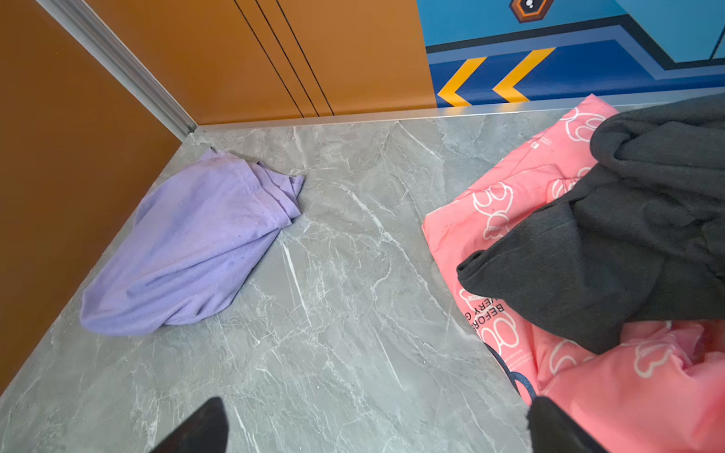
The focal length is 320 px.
Query: depth of the dark grey cloth near (673, 210)
(Unit: mm) No need to be exact. Return JSON.
Result: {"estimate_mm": 210}
Query: Find the distance between the dark grey cloth near (673, 210) and the spot at pixel (588, 182). (Unit: mm) No need to be exact. Return JSON.
Result: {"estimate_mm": 70}
Query: At what distance from the camera does the pink printed cloth near (673, 423) appear? (Unit: mm) No need to be exact. Return JSON.
Result: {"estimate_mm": 141}
